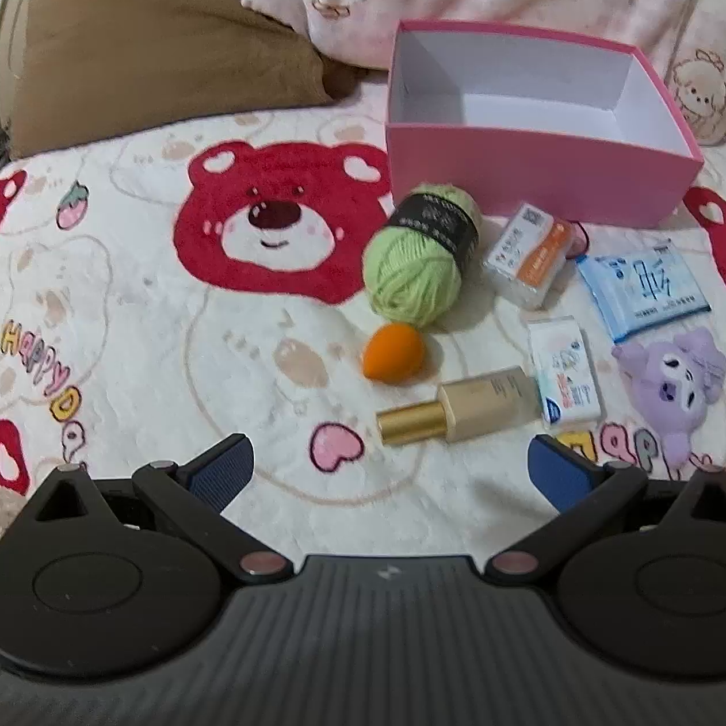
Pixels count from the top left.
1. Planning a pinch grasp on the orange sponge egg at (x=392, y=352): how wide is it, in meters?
0.045
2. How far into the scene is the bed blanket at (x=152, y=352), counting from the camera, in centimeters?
35.1
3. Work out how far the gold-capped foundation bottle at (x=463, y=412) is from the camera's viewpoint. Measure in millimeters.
292
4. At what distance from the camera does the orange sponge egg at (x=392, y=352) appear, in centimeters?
31.2
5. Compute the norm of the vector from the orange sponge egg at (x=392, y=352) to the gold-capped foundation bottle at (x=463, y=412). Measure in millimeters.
67
